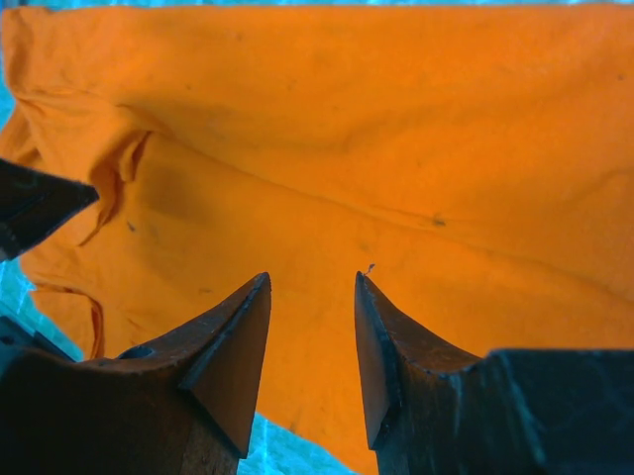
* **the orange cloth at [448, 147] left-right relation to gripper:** right
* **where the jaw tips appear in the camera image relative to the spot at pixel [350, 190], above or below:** below
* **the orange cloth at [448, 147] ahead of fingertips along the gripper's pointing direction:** 10.0cm
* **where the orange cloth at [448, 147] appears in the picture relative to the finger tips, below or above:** above
